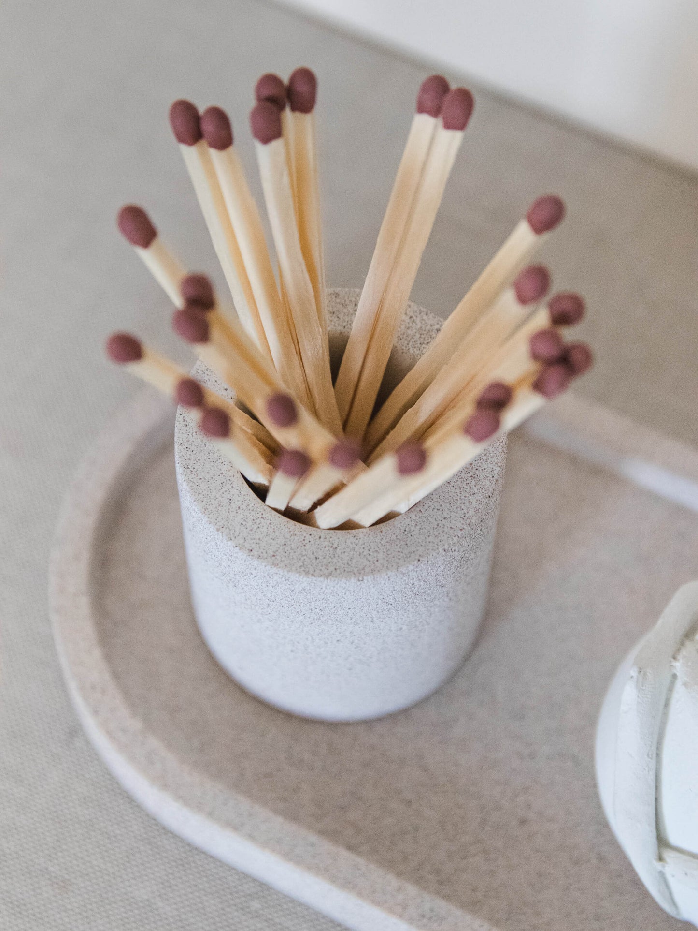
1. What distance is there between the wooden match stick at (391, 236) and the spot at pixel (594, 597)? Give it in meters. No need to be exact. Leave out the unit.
0.09
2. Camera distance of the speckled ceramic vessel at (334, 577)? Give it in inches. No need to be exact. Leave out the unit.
8
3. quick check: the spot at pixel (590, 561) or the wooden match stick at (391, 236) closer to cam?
wooden match stick at (391, 236)
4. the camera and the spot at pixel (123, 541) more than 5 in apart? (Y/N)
Y
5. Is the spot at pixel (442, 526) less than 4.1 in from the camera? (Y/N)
N
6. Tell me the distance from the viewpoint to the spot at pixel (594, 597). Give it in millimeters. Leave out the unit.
267
